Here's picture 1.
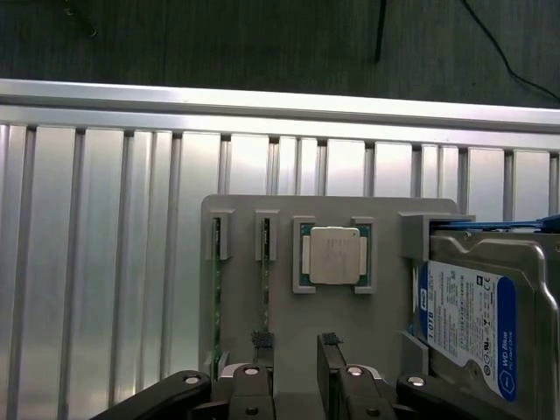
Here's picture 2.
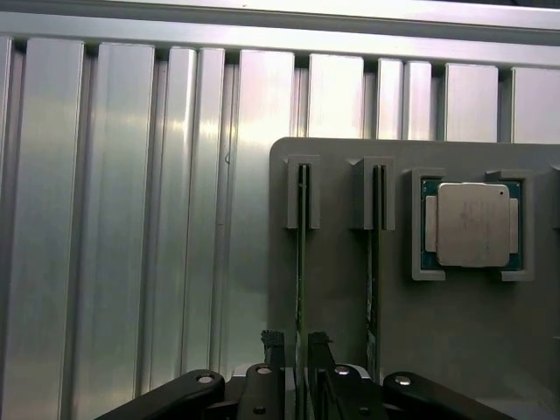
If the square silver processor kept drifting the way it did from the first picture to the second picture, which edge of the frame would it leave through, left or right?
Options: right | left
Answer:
right
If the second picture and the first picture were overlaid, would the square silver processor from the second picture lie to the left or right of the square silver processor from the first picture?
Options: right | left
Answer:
right
